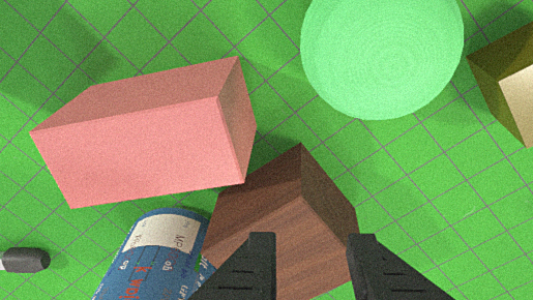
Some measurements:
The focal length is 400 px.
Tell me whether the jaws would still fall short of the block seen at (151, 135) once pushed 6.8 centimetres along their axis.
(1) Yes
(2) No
2
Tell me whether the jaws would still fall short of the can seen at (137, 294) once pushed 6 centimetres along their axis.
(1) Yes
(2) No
2
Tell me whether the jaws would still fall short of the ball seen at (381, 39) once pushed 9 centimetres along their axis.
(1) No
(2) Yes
1
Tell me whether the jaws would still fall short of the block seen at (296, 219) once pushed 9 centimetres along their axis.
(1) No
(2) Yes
1
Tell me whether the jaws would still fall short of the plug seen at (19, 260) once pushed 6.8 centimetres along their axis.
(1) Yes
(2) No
1
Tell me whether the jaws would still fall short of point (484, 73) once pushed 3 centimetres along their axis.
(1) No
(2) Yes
2
